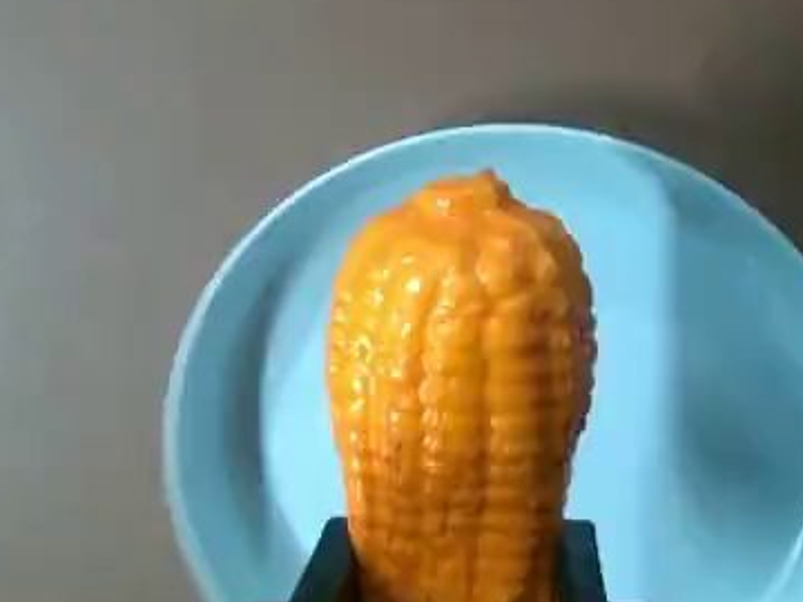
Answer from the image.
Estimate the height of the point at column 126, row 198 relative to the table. 0 mm
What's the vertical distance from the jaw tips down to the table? 83 mm
